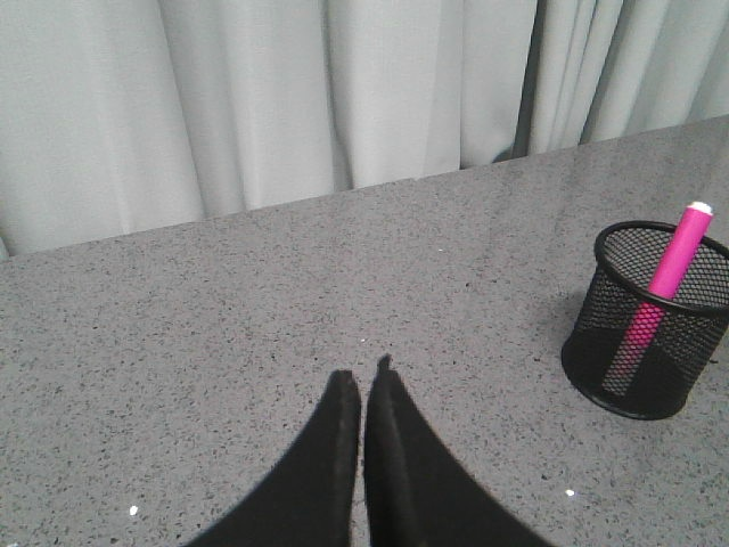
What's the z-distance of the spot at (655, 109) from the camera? 76.0 cm
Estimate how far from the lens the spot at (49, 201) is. 47.0 cm
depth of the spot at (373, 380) 10.6 cm
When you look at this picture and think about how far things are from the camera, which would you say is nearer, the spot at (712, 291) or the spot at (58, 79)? the spot at (712, 291)
